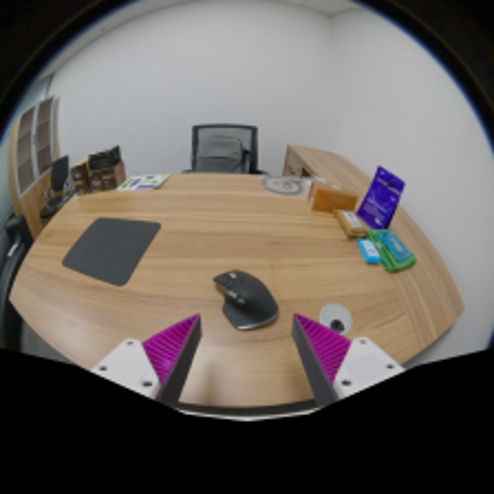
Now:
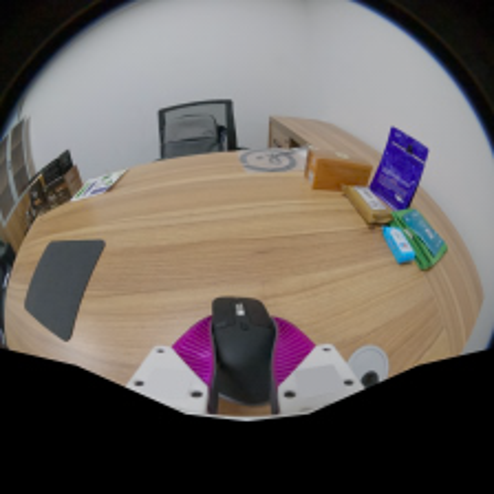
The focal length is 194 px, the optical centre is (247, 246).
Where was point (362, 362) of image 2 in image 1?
[331, 312]
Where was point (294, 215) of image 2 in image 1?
[296, 225]
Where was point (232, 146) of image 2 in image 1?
[253, 169]
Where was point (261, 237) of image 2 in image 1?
[273, 235]
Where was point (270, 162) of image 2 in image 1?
[283, 187]
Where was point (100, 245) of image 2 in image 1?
[156, 226]
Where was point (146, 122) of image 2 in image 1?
[176, 132]
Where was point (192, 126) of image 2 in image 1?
[222, 147]
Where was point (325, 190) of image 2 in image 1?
[320, 211]
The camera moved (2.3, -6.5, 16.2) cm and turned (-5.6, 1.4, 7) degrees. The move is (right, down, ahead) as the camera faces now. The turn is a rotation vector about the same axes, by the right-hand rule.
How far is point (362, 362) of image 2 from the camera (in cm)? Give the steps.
In image 1: (331, 312)
Lens distortion: too large to triangulate
Estimated depth ≈ 16.1 cm
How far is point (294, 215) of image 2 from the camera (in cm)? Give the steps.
In image 1: (296, 225)
Lens distortion: small
With the camera's turn undone = (296, 225) rotated by (5.6, -1.4, -7) degrees = (288, 200)
Shift in y = 200 − 215 = -15 px
Pixels from centre = 200 − 246 = -46 px
Depth = (focal length × move down − pixels from centre × move ahead) ÷ shift = (194 × (-6.5) − (-46) × 16.2) ÷ (-15) = (-1261 − (-745.2)) ÷ (-15) = -515.8 ÷ (-15) = 34.4 cm
